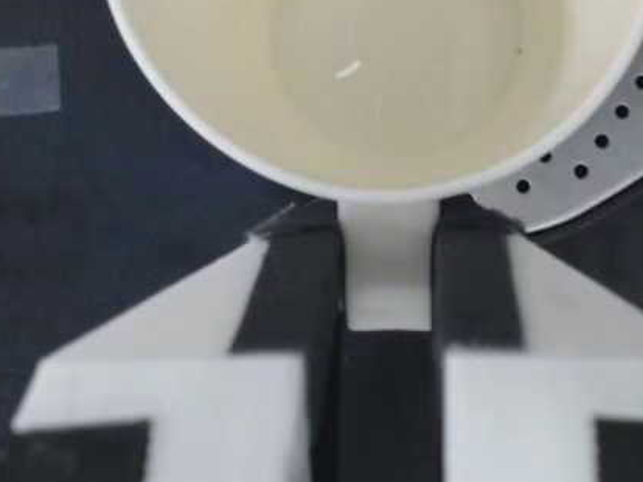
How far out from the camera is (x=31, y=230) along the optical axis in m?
0.272

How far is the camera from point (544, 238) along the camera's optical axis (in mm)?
236

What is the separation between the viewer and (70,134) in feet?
0.892

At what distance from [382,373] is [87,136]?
0.336 feet

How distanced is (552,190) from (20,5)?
15.3 centimetres

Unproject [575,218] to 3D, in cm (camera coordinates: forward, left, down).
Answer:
(23.3, -6.0, -0.5)

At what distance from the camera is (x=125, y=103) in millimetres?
271

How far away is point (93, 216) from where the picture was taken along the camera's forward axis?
0.271m

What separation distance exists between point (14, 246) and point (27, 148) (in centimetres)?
2.7

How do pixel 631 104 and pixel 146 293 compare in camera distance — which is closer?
pixel 631 104

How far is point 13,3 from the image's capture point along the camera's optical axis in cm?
27.4

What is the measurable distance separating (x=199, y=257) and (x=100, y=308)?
3.0 cm

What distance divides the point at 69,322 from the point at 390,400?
8.9 centimetres

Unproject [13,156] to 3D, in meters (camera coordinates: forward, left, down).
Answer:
(0.272, 0.083, -0.023)

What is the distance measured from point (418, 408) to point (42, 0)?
0.495ft

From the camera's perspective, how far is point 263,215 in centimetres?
26.8

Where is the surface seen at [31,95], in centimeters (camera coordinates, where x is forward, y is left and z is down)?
(27.2, 7.9, -4.0)

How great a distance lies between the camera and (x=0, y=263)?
10.70 inches

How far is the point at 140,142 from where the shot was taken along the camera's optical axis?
0.888ft

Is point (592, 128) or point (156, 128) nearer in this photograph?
point (592, 128)
